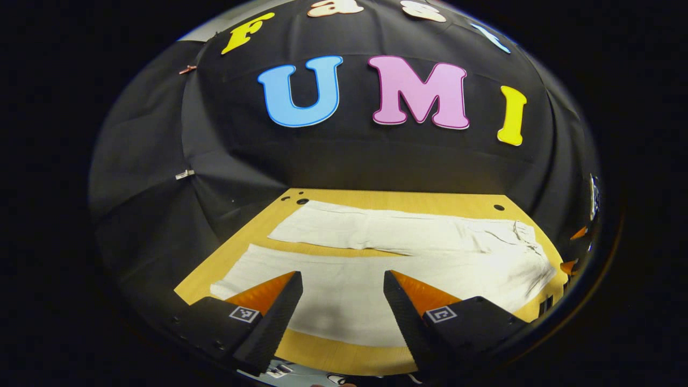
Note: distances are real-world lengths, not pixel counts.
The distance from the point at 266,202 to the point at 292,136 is 43 centimeters.
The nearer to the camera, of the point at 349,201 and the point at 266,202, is the point at 349,201.
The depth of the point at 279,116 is 54 centimeters.
